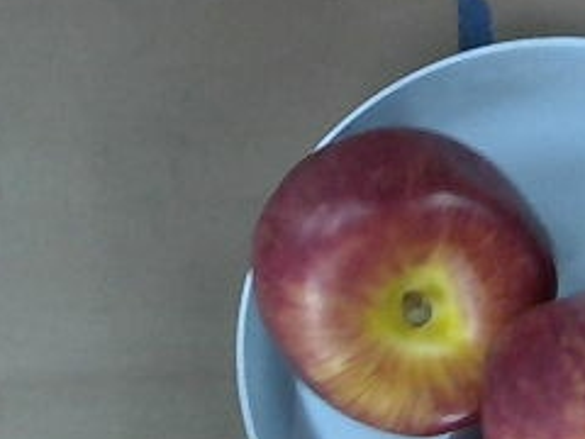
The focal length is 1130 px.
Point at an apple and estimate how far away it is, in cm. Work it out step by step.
Location: (398, 247)
Edges: (317, 393), (473, 149)
Span in the image = sqrt((473 - 317)**2 + (393 - 149)**2) = 290 px
True span ~ 7.1 cm
Distance from the camera = focal length * true span / span in the image = 1130 * 7.1 / 290 = 27.7 cm
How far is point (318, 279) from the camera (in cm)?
26.8
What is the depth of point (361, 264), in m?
0.27
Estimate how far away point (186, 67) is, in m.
0.34
